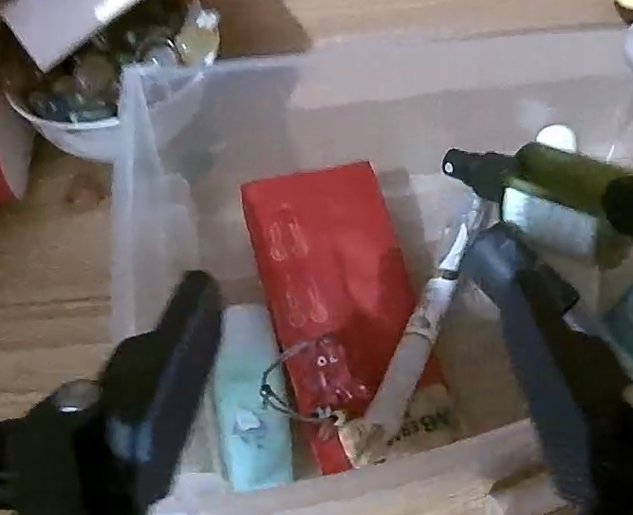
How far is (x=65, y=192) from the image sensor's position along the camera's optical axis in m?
0.272

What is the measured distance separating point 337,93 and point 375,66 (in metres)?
0.019

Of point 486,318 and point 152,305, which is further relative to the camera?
point 486,318

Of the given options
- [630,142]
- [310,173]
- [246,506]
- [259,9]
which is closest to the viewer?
[246,506]

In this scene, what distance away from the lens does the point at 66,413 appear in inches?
3.15

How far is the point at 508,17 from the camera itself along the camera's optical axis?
35.0cm

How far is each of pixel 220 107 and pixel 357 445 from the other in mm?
137

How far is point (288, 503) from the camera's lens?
125 millimetres

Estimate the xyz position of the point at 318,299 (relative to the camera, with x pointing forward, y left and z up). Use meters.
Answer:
(0.217, -0.001, -0.016)

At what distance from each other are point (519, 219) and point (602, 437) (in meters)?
0.153

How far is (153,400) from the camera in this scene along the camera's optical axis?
0.278 feet

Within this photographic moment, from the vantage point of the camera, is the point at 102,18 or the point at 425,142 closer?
the point at 102,18

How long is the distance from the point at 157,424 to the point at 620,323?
197 millimetres

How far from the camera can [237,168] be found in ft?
0.830

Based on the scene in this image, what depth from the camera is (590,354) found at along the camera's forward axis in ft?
0.286

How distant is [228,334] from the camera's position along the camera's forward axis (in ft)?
0.694

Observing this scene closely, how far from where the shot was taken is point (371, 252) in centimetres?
22.6

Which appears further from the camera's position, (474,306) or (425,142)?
(425,142)

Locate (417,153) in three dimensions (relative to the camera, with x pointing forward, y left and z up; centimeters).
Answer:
(26.9, -4.7, 4.8)

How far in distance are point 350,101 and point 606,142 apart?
0.527ft

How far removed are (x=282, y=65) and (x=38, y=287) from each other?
0.477ft

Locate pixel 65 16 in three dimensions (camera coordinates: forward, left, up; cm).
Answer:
(21.4, 10.8, 9.5)

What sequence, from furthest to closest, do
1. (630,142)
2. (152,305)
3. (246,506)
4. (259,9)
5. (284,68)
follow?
(259,9) → (630,142) → (284,68) → (152,305) → (246,506)
